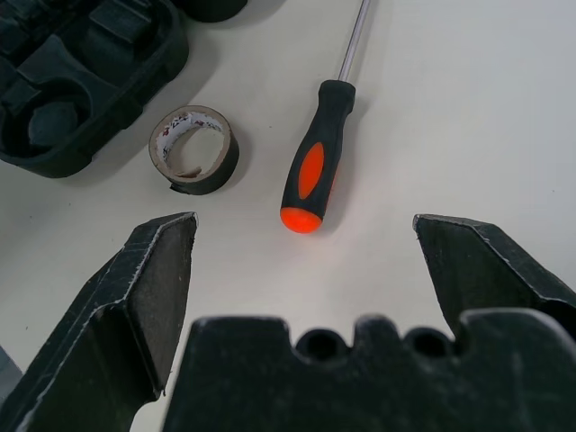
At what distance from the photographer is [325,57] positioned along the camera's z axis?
241 millimetres

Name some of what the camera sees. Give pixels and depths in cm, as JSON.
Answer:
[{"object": "screwdriver", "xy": [315, 166], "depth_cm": 19.8}]

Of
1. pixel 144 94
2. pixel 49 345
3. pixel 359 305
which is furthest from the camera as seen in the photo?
pixel 144 94

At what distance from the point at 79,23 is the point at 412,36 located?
22.7 cm

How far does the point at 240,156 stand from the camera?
22.7 cm

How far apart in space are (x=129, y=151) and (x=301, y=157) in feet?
0.390

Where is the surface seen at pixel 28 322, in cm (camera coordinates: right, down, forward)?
(-14.7, 6.3, 20.2)

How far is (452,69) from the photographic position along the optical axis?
0.748 feet

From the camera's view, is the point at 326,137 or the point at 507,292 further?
the point at 326,137

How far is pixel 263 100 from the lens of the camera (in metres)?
0.238

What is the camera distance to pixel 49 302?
0.205 m

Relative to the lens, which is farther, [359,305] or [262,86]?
[262,86]

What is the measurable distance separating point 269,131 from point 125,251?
0.566 feet

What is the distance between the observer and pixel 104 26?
0.238 meters

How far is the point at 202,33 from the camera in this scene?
259mm

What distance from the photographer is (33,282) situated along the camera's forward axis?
20.9cm

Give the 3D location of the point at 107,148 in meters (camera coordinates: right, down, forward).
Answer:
(-0.119, -0.044, 0.237)

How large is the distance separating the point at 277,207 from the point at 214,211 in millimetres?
39
